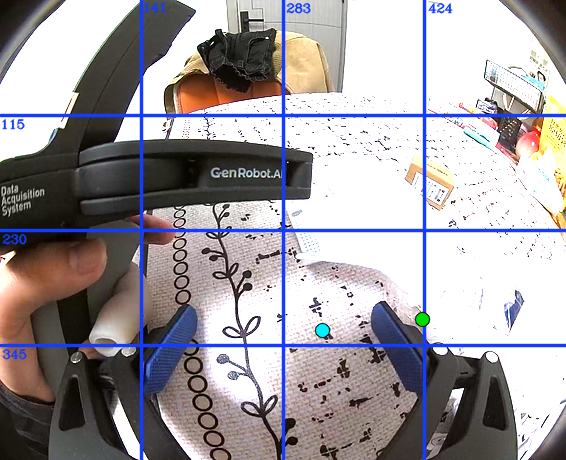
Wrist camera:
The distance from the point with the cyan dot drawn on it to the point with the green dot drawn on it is 6.3 centimeters.
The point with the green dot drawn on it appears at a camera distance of 10.5 centimeters.
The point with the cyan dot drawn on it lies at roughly 11.0 centimeters from the camera.
